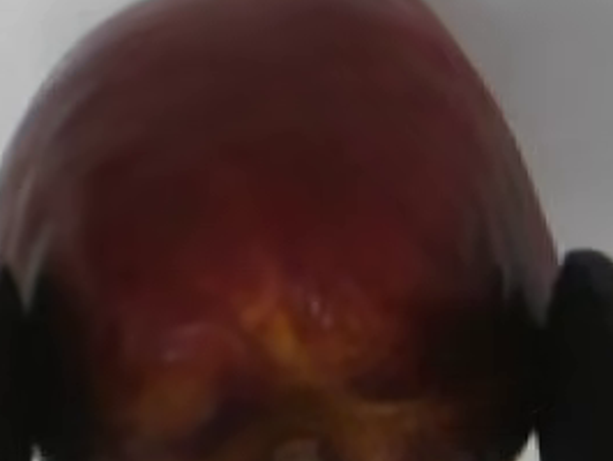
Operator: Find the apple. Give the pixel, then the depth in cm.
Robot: <277, 270>, 10 cm
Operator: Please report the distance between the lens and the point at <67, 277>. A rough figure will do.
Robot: 11 cm
